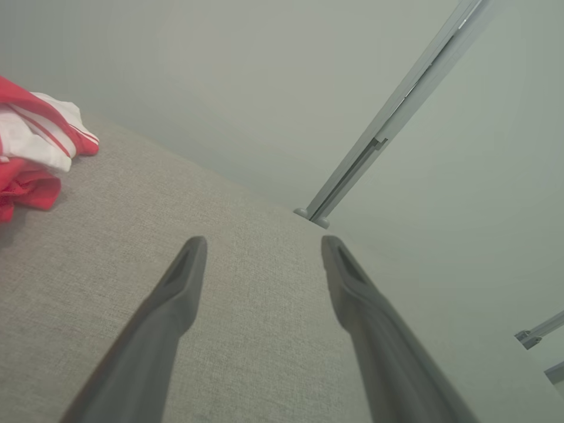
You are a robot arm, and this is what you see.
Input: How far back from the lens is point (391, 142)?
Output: 72.0 cm.
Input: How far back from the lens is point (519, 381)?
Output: 43.8 cm.
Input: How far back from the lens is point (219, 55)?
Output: 60.5 cm.
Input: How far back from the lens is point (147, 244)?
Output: 24.4 cm.
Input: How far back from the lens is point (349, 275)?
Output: 8.4 cm.
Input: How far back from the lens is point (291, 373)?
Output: 22.3 cm.
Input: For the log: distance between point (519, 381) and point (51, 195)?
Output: 65.9 cm.
